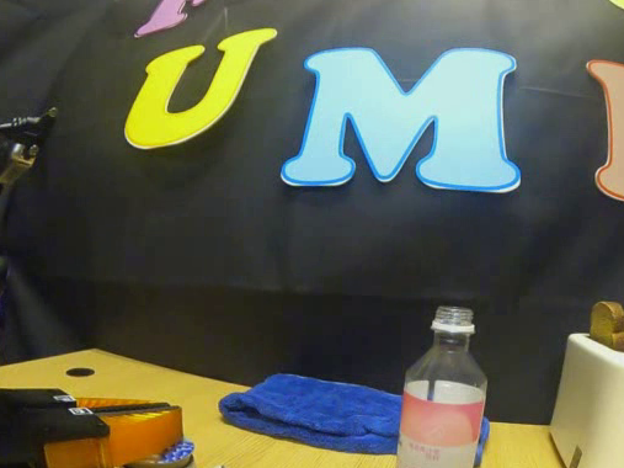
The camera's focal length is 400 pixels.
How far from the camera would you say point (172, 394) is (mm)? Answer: approximately 526 millimeters
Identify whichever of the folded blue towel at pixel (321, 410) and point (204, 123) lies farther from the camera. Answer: point (204, 123)
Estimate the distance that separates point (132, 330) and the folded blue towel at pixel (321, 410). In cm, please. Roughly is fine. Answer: approximately 47 centimeters
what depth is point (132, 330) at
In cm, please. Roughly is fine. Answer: approximately 70 centimeters
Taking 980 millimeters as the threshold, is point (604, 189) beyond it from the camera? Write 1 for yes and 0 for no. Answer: 0
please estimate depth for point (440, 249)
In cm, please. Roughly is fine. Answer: approximately 52 centimeters
